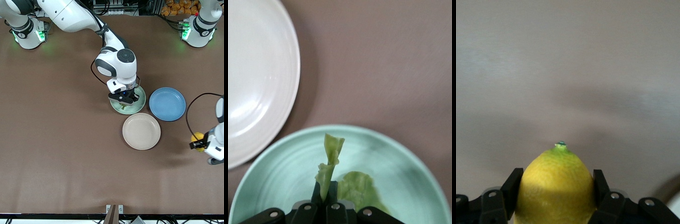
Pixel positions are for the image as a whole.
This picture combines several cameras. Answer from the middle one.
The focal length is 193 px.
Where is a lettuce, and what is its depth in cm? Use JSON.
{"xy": [330, 166], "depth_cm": 14.0}
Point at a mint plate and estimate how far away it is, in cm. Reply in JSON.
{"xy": [417, 174], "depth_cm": 16.6}
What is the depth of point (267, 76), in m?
0.194
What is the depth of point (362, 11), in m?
0.194
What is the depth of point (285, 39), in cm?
18.5
